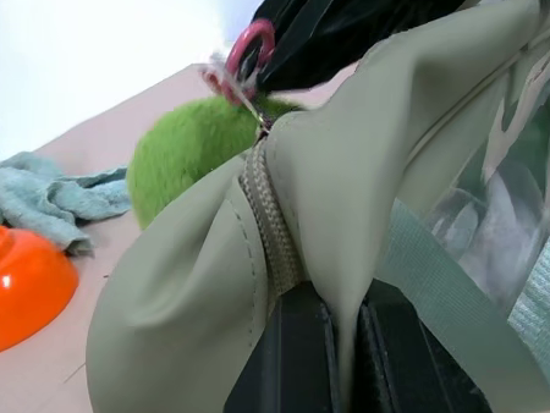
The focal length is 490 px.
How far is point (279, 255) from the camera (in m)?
0.10
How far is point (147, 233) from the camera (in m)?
0.11
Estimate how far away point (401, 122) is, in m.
0.09
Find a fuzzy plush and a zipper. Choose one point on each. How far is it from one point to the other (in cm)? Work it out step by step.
Fuzzy plush: pixel (205, 132), depth ≈ 13.5 cm
Zipper: pixel (284, 266), depth ≈ 9.5 cm
Difference in the image plane ≈ 4.4 cm
Depth difference = 13.5 − 9.5 = 4.0 cm
Straight-line distance = √(difference in the image plane² + depth difference²) = √(4.4² + 4.0²) = 5.9 cm
